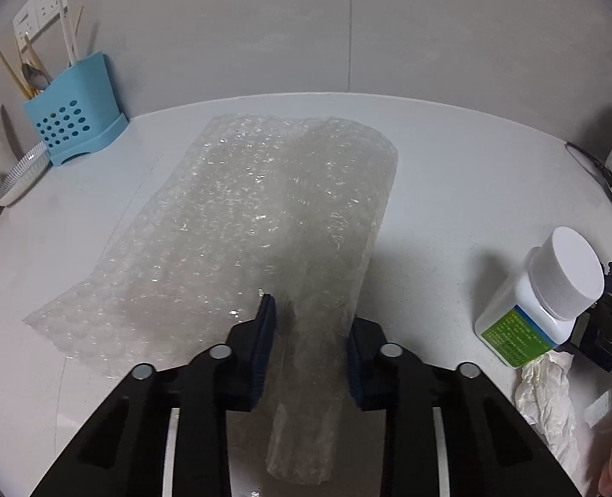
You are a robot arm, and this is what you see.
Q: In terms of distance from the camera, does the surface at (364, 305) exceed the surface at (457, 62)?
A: nope
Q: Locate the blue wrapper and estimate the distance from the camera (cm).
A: blue wrapper not found
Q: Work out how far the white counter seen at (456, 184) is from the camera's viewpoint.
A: about 18.5 cm
